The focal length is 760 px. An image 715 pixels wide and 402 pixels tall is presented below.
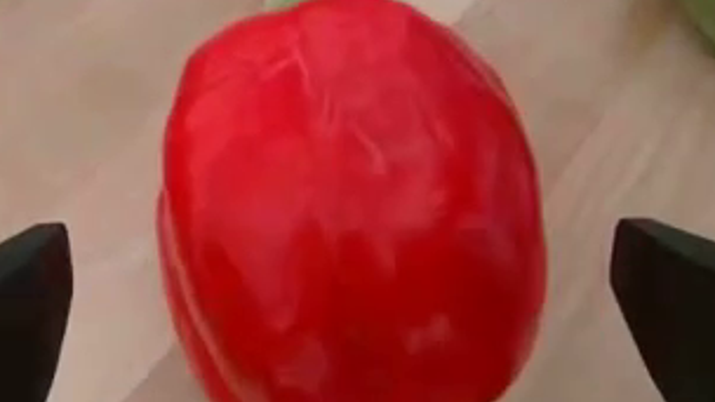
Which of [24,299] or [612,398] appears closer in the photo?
[24,299]

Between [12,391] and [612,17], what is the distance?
198 millimetres

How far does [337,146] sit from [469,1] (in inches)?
4.63

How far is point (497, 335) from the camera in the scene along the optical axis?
5.04 inches

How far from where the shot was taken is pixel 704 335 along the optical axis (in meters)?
0.09

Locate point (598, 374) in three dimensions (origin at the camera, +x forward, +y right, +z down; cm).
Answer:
(18.8, 5.5, 4.0)

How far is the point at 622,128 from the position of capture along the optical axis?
8.44 inches

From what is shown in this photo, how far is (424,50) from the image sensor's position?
13.8 centimetres

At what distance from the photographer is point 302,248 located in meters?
0.12

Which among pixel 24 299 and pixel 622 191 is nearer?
pixel 24 299

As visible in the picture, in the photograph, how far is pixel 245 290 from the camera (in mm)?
121

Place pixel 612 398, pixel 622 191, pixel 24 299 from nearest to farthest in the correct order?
pixel 24 299, pixel 612 398, pixel 622 191

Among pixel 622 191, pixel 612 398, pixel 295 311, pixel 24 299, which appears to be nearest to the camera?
pixel 24 299

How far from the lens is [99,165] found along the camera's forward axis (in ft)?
0.64

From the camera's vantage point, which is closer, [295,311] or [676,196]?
[295,311]

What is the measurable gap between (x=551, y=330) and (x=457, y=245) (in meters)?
0.08

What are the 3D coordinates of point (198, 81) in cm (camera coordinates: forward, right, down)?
(13.8, -3.0, -2.2)

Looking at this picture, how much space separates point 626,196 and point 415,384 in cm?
10.6

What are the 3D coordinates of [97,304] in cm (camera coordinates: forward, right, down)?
(18.0, -6.3, 2.5)

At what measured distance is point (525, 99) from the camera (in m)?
0.21

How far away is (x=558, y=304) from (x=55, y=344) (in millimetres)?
129

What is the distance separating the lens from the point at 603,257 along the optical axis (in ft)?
0.65

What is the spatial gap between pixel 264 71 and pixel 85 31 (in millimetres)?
101
